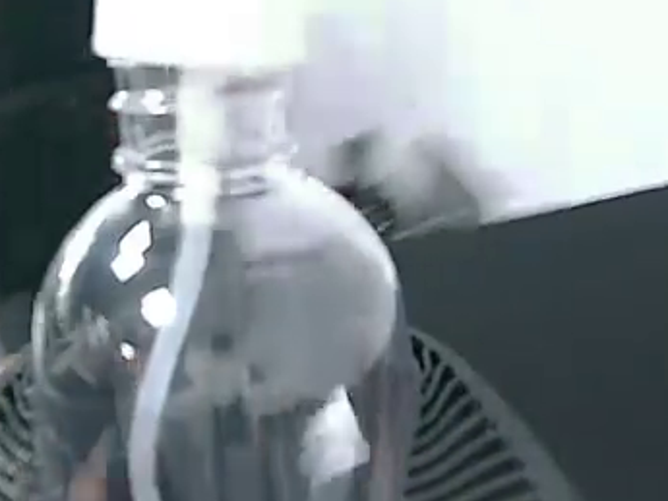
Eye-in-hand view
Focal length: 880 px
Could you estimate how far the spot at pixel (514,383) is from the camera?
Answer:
14.2 inches
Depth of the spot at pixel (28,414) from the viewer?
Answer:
4.1 inches
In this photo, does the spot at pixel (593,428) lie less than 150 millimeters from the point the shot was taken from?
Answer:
no
